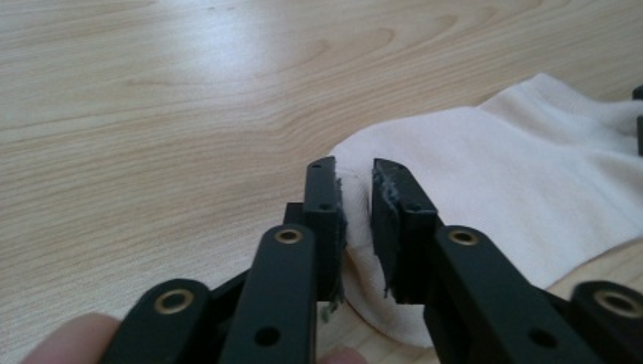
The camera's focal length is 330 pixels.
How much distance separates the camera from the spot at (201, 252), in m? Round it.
From where the picture was taken, the spot at (201, 252) is about 0.11 metres away.
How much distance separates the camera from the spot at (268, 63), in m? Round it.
From where the picture was taken, the spot at (268, 63) is about 0.16 metres away.
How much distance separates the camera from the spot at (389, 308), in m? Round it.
From where the picture was taken, the spot at (389, 308) is about 0.09 metres away.
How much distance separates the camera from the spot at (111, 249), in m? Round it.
From where the picture was taken, the spot at (111, 249) is about 0.11 metres away.
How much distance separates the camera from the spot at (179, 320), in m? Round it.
From where the picture was taken, the spot at (179, 320) is about 0.05 metres away.
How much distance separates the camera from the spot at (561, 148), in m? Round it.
From where the picture was taken, the spot at (561, 148) is about 0.15 metres away.
